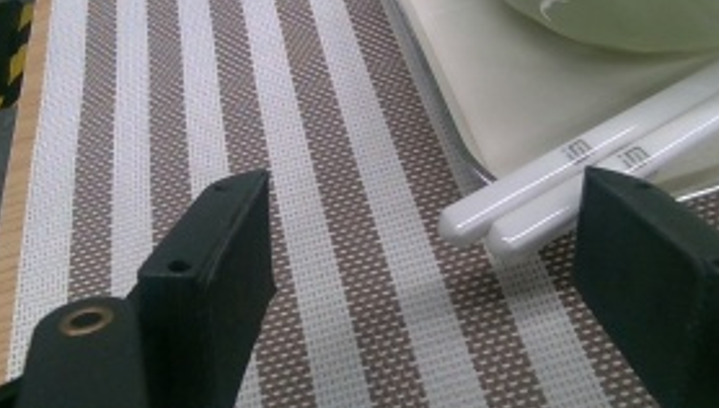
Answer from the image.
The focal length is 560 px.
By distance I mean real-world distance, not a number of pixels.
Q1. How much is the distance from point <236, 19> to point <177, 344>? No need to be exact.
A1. 146 mm

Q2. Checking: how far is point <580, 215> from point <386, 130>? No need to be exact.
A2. 72 mm

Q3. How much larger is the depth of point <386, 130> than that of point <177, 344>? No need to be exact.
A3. 85 mm

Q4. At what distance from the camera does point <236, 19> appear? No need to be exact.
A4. 190 mm

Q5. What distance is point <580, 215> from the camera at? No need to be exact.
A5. 93 mm

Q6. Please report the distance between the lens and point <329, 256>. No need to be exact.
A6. 138 mm

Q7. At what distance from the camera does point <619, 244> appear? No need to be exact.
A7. 83 mm

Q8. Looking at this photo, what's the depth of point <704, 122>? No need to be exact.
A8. 97 mm

